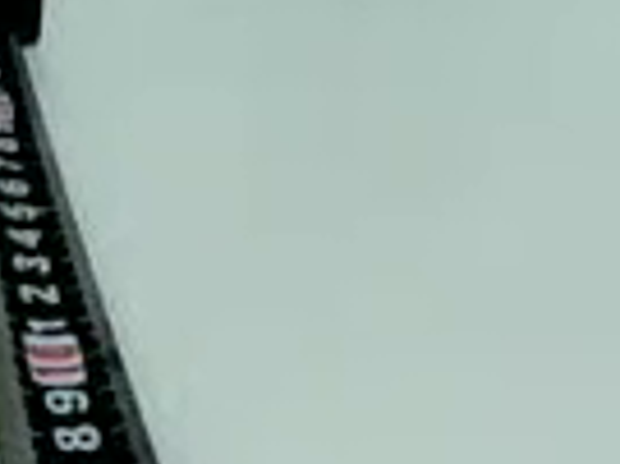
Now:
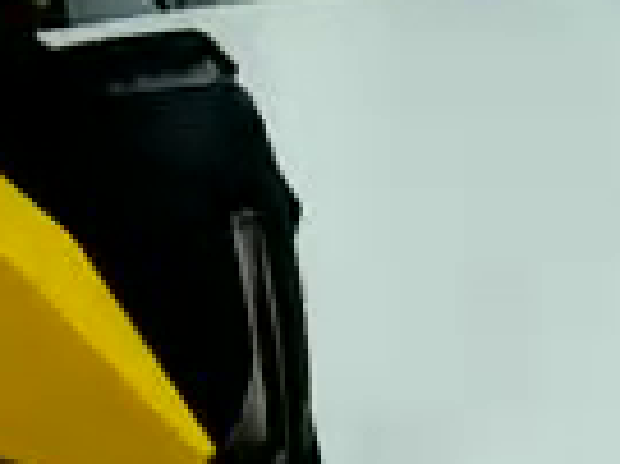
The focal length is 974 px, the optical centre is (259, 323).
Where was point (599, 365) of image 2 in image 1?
out of view
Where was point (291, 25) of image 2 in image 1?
out of view
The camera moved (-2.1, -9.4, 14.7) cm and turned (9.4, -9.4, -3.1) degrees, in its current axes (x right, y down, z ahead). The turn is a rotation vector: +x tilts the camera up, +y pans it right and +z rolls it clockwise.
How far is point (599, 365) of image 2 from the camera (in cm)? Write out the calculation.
In image 1: out of view, so can't triangulate
Depth by eye ≈ 22.4 cm
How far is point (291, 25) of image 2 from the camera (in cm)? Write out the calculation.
In image 1: out of view, so can't triangulate
Depth by eye ≈ 45.8 cm
